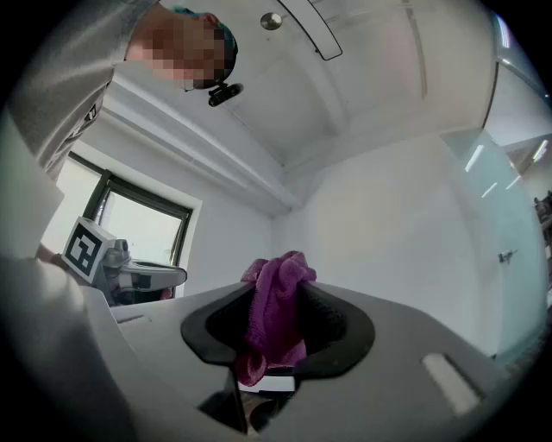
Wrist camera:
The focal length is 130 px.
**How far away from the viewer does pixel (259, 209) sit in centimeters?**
172cm

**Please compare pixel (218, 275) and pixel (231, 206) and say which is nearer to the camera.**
pixel (218, 275)

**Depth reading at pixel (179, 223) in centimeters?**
123cm

